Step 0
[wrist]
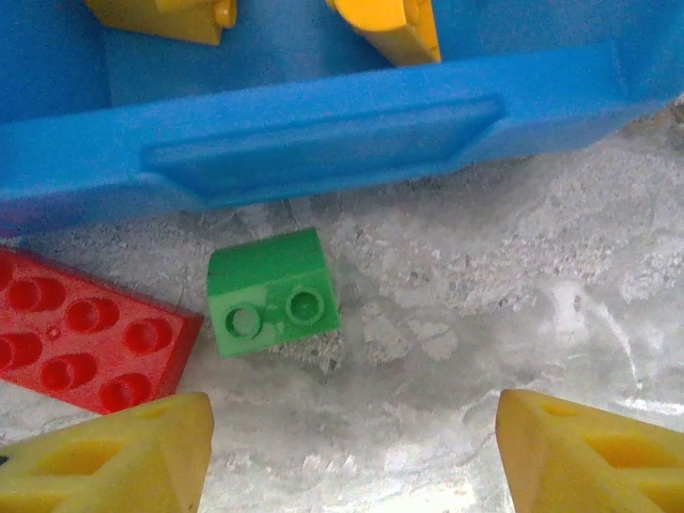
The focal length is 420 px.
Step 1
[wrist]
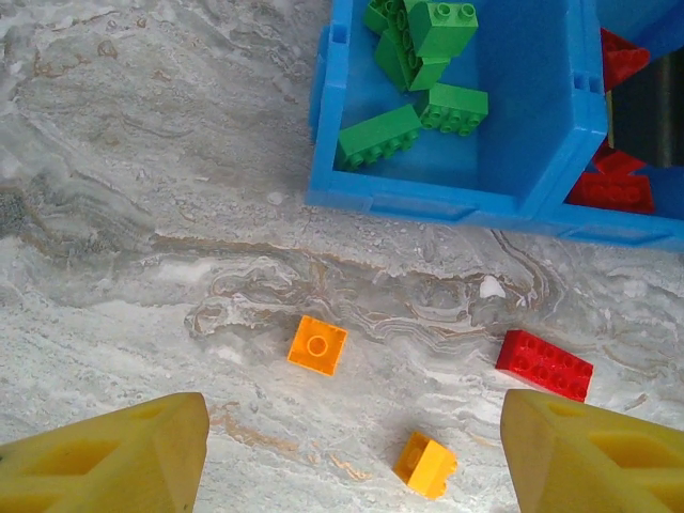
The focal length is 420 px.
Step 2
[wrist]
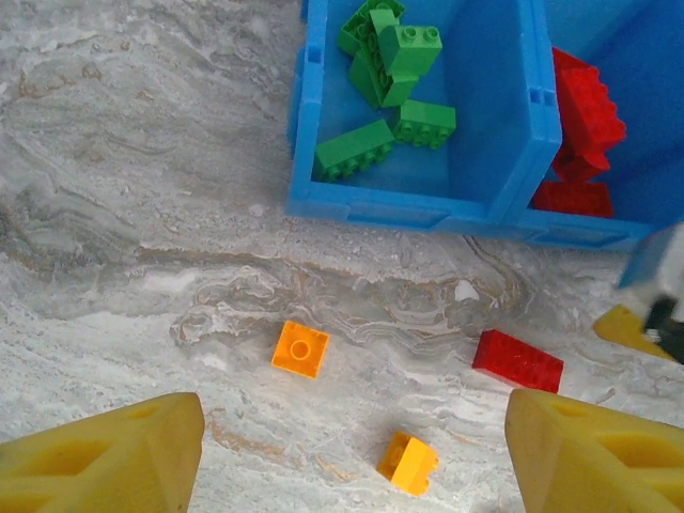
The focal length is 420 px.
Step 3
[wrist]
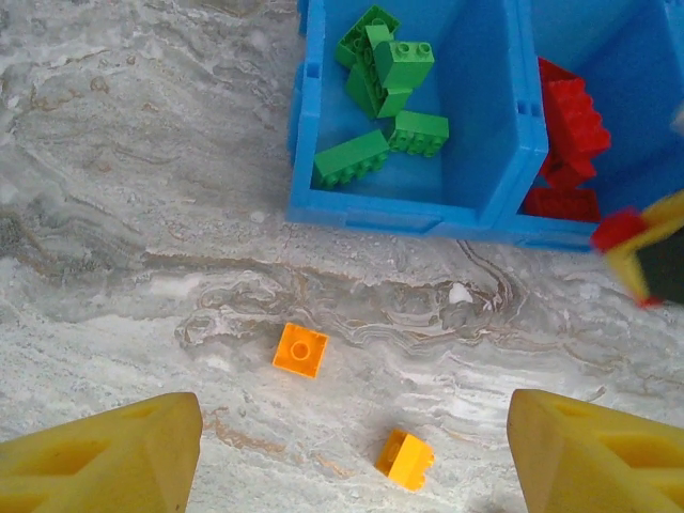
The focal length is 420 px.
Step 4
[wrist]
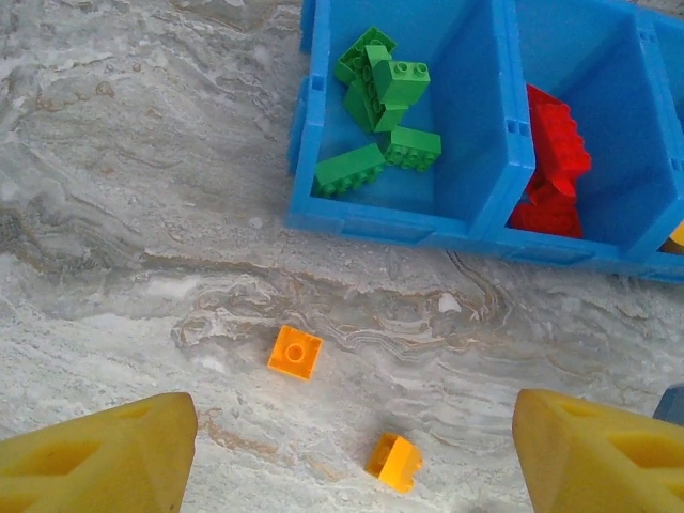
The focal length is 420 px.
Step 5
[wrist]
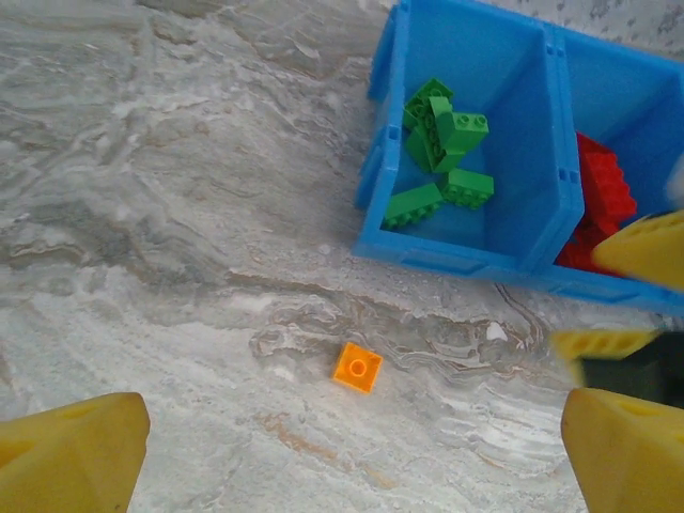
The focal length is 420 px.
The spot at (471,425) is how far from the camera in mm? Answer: about 360 millimetres
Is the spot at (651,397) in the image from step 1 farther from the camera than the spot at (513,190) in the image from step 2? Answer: yes
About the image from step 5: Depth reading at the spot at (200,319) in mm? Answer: about 342 millimetres
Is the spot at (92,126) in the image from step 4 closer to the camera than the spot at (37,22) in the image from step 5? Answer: yes
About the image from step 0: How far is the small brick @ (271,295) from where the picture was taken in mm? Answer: about 106 millimetres
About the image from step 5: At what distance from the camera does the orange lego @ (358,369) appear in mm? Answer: about 337 millimetres
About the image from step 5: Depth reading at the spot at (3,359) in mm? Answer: about 301 millimetres
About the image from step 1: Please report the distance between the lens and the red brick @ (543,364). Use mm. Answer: about 301 millimetres
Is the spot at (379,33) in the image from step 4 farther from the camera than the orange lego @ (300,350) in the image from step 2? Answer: yes
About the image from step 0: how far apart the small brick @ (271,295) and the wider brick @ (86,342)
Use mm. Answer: about 54 millimetres
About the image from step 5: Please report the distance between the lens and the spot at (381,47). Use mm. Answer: about 404 millimetres
